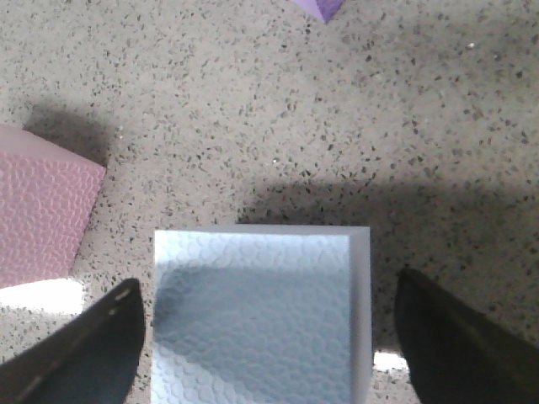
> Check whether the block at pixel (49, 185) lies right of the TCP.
No.
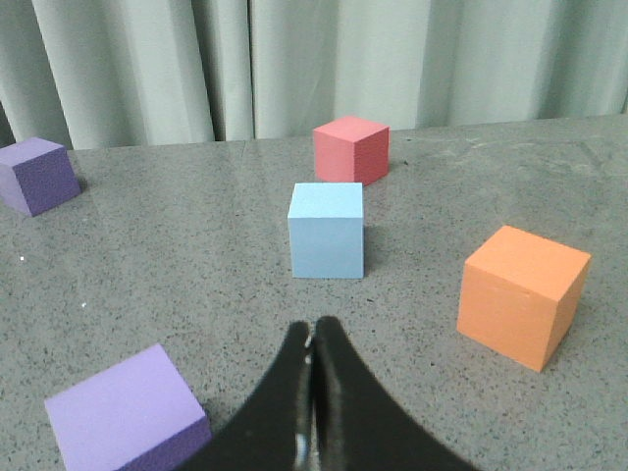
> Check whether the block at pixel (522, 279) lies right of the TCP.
Yes.
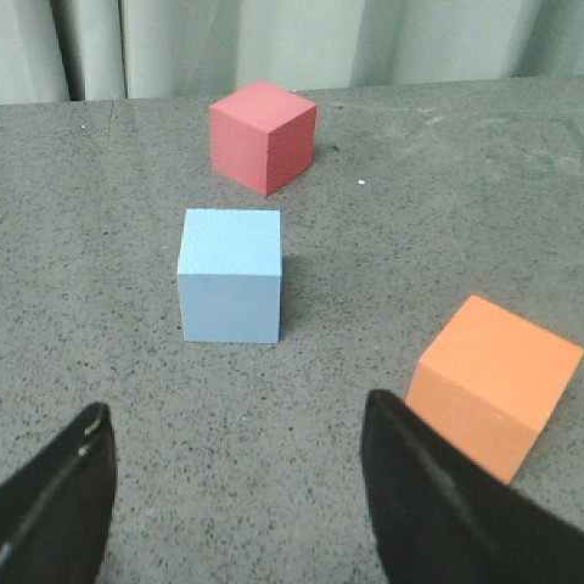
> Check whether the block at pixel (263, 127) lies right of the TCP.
Yes.
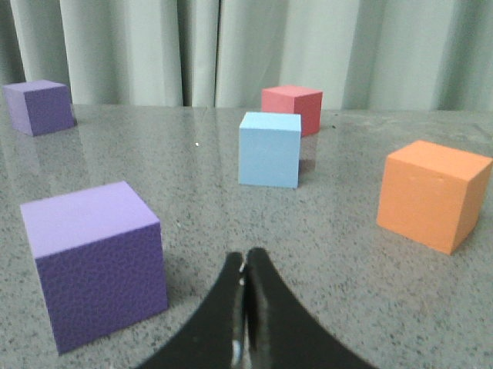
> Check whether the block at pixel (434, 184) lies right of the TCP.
Yes.
